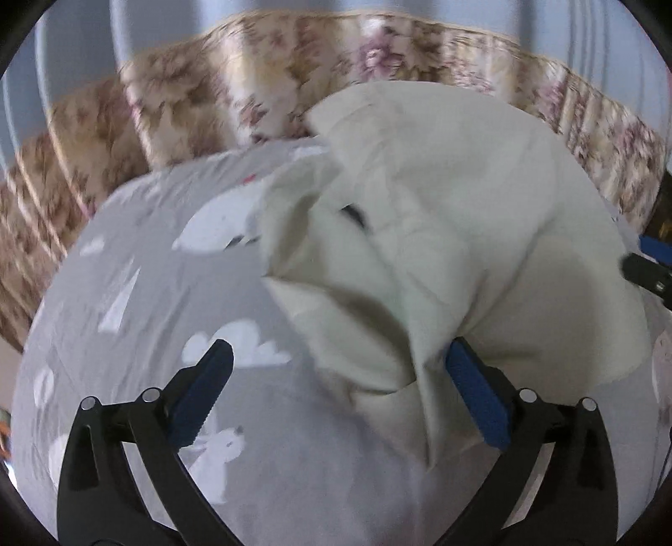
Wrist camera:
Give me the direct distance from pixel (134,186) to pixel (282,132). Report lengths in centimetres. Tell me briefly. The Euclidean distance from pixel (134,186) to pixel (282,132) measures 30.8 cm.
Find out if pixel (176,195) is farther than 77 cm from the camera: no
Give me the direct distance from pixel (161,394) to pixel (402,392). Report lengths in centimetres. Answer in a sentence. A string stretched from pixel (161,394) to pixel (402,392) would measure 10.6 cm.
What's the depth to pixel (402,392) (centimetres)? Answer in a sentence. In this image, the depth of pixel (402,392) is roughly 11.6 cm.
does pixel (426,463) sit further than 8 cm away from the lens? yes
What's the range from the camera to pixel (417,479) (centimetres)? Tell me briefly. The scene depth at pixel (417,479) is 10.1 cm.
